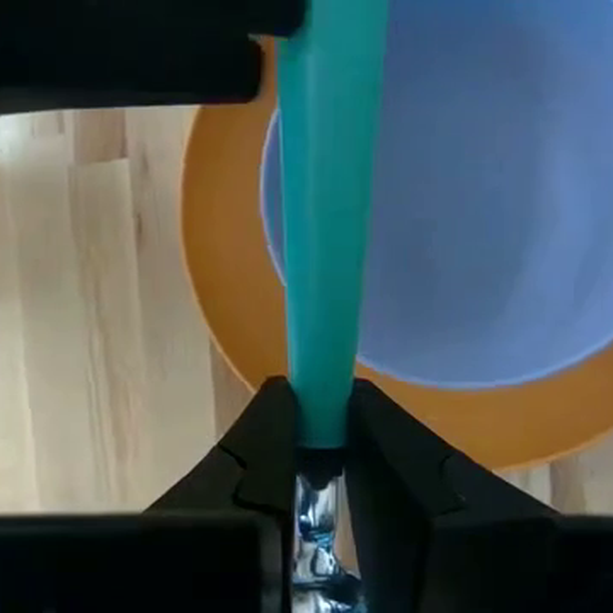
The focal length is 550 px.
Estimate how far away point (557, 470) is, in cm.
26.6
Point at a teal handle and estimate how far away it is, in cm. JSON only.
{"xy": [332, 57], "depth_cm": 7.4}
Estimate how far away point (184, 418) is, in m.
0.327
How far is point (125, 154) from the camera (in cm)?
32.7
